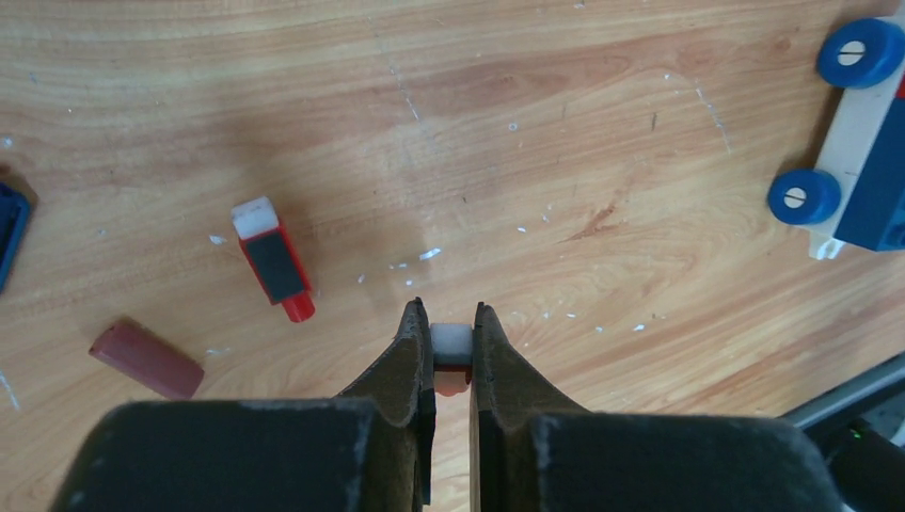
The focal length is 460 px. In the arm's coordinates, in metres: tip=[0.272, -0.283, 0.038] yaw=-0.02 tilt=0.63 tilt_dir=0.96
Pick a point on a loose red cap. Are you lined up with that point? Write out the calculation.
Loose red cap: pixel (147, 360)
Going straight down, the gripper lands at: (427, 279)
Error right in the picture ≈ -0.092 m
Error up in the picture ≈ -0.010 m
Picture right, in the arm's axes = (cos(yaw), sin(yaw)) = (cos(-0.02), sin(-0.02)) = (1.000, -0.020)
Picture up, in the arm's axes = (-sin(yaw), cos(yaw)) = (0.020, 1.000)
Move = error right * picture right + error up * picture up = -0.092 * (1.000, -0.020) + (-0.010) * (0.020, 1.000) = (-0.092, -0.008) m
Target = tip + move = (0.272, -0.283) + (-0.092, -0.008) = (0.180, -0.291) m
Length of the move = sqrt((-0.092)^2 + (-0.008)^2) = 0.092 m
Lined up (within 0.02 m)? 0.092 >= 0.02, so no
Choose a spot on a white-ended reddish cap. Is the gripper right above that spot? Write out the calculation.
White-ended reddish cap: pixel (453, 354)
Going straight down, the gripper lands at: (427, 279)
Error right in the picture ≈ -0.015 m, ignoring height (the point only appears right of the landing spot because of the viewpoint)
Error up in the picture ≈ 0.010 m, ignoring height (the point only appears below the landing spot because of the viewpoint)
Picture right, in the arm's axes = (cos(yaw), sin(yaw)) = (cos(-0.02), sin(-0.02)) = (1.000, -0.020)
Picture up, in the arm's axes = (-sin(yaw), cos(yaw)) = (0.020, 1.000)
Move = error right * picture right + error up * picture up = -0.015 * (1.000, -0.020) + 0.010 * (0.020, 1.000) = (-0.015, 0.010) m
Target = tip + move = (0.272, -0.283) + (-0.015, 0.010) = (0.257, -0.273) m
Length of the move = sqrt((-0.015)^2 + 0.010^2) = 0.018 m
Lined up (within 0.02 m)? 0.018 < 0.02, so yes
